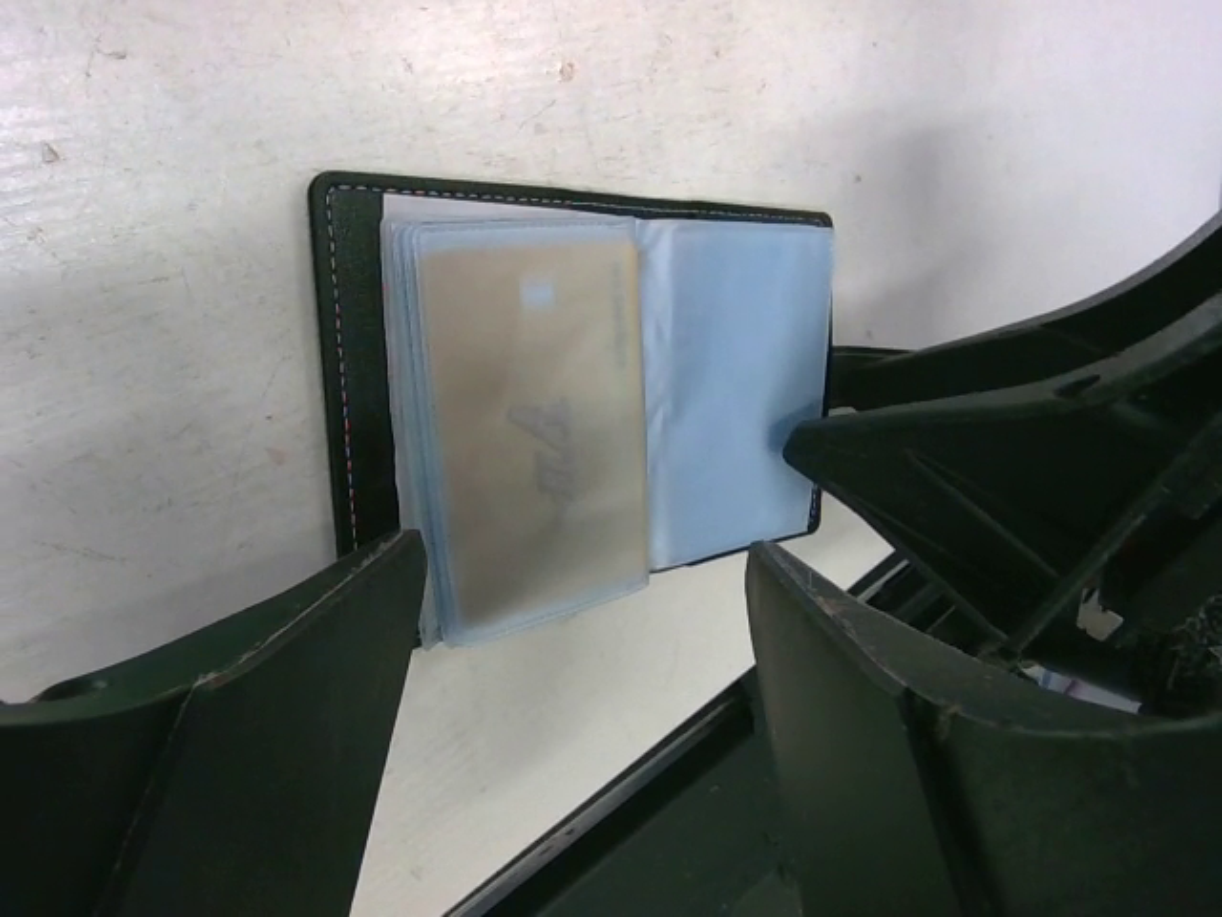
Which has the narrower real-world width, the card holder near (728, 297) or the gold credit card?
gold credit card
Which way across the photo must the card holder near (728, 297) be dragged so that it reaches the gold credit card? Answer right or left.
left
